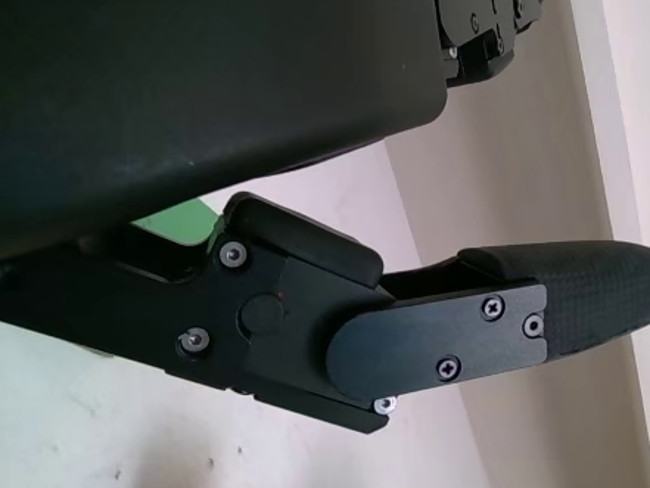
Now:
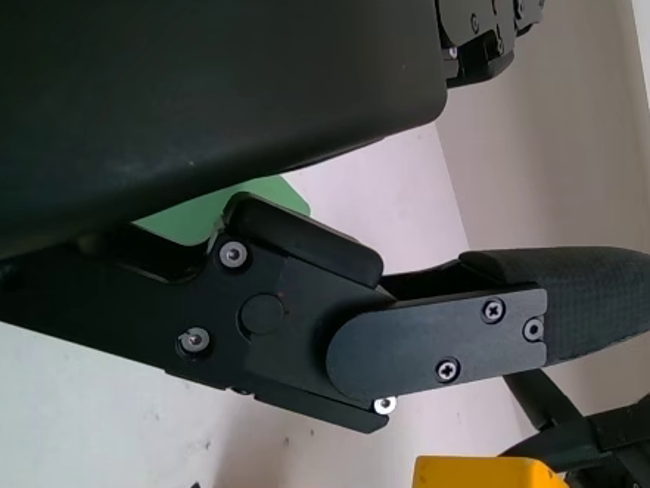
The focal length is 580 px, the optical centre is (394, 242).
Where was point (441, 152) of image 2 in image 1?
[388, 159]
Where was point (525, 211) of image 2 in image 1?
[473, 217]
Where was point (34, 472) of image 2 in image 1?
out of view
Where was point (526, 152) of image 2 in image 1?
[473, 158]
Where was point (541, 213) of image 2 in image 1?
[489, 218]
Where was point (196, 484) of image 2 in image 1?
out of view
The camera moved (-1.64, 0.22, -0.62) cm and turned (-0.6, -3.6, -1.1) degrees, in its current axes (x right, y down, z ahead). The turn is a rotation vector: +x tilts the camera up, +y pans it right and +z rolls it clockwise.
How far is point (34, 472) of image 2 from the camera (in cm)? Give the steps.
In image 1: out of view, so can't triangulate
Estimated depth ~ 15.4 cm
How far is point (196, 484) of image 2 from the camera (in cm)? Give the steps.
In image 1: out of view, so can't triangulate
Estimated depth ~ 21.0 cm
